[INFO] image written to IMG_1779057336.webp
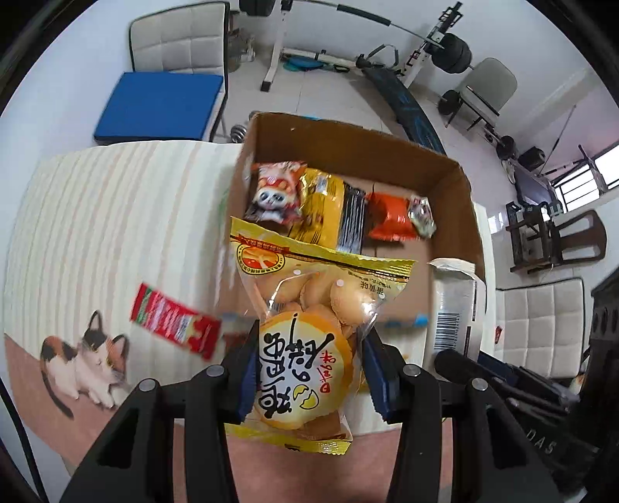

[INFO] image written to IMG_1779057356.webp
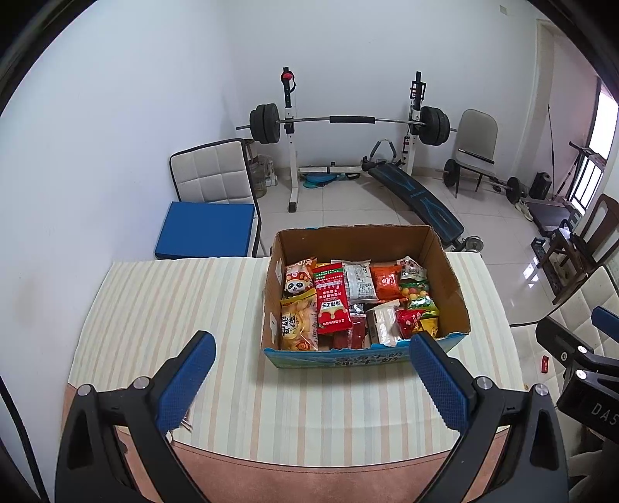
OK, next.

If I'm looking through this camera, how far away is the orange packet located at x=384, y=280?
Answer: 44 cm
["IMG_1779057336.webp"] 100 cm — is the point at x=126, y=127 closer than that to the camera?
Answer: yes
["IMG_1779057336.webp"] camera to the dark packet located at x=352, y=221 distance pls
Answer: 32 cm
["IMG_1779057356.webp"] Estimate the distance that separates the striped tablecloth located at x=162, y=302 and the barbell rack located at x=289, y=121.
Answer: 150 cm
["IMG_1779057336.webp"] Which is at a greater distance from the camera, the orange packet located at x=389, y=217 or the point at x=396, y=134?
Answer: the point at x=396, y=134
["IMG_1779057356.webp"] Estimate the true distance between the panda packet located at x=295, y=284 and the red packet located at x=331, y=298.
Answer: 8 cm
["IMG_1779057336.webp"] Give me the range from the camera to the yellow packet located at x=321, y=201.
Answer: 31 cm
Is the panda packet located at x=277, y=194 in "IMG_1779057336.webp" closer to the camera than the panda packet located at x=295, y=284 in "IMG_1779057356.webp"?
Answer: yes
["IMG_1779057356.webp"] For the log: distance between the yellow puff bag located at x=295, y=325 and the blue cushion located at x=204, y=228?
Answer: 75 cm
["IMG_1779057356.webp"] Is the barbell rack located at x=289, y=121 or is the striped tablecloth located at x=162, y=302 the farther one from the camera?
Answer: the barbell rack
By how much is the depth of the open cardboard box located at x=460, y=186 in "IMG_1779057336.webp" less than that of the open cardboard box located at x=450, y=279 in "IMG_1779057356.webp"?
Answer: 7 cm
